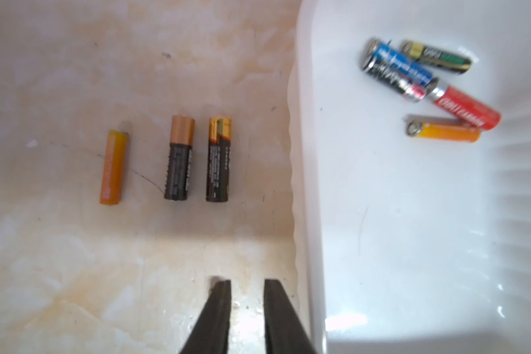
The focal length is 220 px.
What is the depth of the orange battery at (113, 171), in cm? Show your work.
True span ≈ 4.2 cm
Opposite edges: (109, 204), (118, 131)
Span in the image = √((118 − 109)² + (204 − 131)²) = 74 px
Depth = focal length × true span / span in the image = 220 × 4.2 / 74 = 12.5 cm
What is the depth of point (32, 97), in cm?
14.3
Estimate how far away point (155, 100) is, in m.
0.147
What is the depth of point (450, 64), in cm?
14.8
